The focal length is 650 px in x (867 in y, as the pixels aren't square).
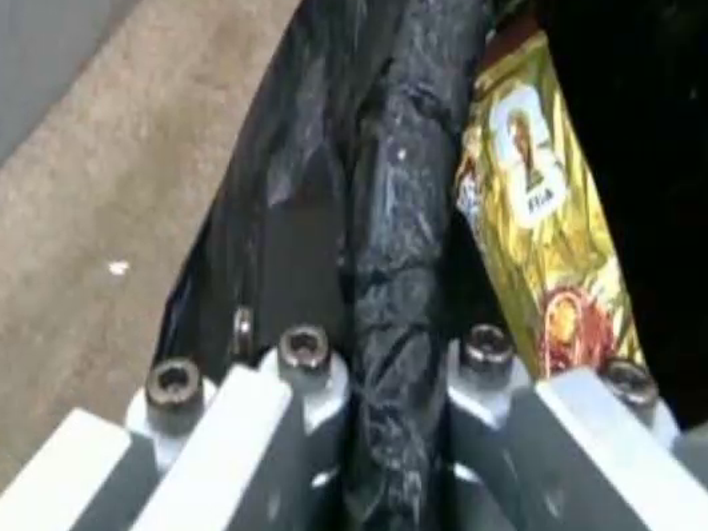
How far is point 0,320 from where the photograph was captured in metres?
0.45

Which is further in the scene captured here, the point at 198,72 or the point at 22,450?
the point at 198,72

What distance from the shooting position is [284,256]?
0.355ft

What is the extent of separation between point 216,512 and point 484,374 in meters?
0.05

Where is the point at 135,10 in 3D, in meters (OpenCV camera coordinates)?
(-0.216, -0.189, 0.611)

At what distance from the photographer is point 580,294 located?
7.43 inches

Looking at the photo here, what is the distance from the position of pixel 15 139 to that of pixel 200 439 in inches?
19.96

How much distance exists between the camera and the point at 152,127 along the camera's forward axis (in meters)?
0.56

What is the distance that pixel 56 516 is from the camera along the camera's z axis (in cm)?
7.0

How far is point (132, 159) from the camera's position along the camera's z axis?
53.9cm

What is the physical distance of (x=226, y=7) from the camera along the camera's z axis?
2.108ft

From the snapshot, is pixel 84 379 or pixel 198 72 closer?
pixel 84 379

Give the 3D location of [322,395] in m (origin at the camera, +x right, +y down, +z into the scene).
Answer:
(-0.005, 0.014, 0.094)

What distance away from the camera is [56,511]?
0.07m

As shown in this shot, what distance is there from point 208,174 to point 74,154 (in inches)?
4.51

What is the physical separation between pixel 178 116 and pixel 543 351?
454mm

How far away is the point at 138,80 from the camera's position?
57.7cm

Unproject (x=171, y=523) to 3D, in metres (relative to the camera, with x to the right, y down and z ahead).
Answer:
(-0.019, 0.020, 0.069)

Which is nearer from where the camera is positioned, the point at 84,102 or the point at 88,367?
the point at 88,367

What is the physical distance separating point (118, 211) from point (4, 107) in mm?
106

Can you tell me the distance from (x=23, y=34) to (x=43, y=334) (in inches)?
6.66
